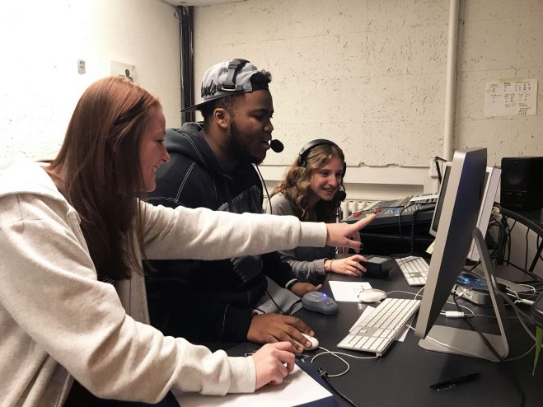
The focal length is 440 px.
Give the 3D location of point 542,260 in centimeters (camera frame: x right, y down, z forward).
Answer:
(148, 31, 242)

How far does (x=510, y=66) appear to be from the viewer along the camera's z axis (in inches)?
110

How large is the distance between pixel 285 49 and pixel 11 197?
298cm

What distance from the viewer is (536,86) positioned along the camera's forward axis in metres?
2.75

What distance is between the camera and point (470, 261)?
1701mm

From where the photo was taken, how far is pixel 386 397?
81cm

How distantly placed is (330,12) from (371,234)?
1.89m

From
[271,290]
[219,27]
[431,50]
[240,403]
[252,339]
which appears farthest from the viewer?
[219,27]

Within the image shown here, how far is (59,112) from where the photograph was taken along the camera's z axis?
8.46 feet

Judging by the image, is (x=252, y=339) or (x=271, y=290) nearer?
(x=252, y=339)

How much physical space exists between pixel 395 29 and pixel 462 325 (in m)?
2.44

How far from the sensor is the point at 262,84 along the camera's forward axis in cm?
143

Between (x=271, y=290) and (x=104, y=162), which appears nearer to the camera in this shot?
(x=104, y=162)

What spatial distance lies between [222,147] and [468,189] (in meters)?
0.81

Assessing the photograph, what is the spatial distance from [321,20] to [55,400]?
3.11 metres

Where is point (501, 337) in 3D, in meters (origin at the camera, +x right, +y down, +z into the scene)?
(0.54, 0.31, 1.03)

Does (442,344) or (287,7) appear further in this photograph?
(287,7)

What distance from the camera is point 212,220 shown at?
116cm

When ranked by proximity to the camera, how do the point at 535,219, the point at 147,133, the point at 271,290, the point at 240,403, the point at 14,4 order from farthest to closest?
1. the point at 14,4
2. the point at 535,219
3. the point at 271,290
4. the point at 147,133
5. the point at 240,403

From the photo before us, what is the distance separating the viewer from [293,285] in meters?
1.51

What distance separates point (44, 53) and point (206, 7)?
1528 millimetres

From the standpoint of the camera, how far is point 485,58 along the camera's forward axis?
2850 mm

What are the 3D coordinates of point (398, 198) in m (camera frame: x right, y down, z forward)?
(0.93, -0.04, 3.21)
